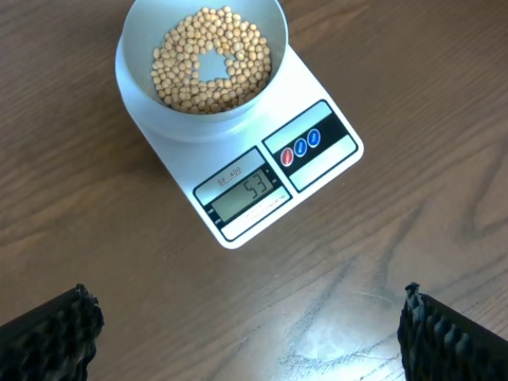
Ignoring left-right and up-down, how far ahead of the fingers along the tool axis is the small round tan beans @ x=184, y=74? 222 millimeters.
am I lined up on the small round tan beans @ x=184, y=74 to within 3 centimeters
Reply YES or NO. NO
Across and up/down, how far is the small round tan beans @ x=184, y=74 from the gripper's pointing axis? Left by 55 millimeters; up by 34 millimeters.
